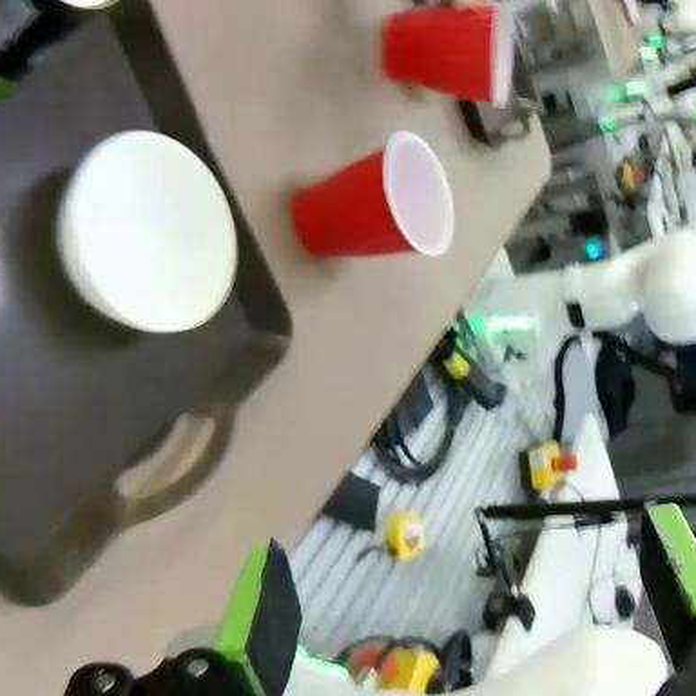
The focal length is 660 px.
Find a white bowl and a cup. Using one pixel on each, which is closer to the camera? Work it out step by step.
White bowl: pixel (147, 249), depth ≈ 33.6 cm
Cup: pixel (386, 203), depth ≈ 47.3 cm
Compare the depths: 33.6 < 47.3
Closer to the camera: white bowl
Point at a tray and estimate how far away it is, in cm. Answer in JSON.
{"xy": [19, 401], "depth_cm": 29.6}
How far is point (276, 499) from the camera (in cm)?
46.0
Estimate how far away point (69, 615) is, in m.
0.290
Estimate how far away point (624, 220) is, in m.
2.608
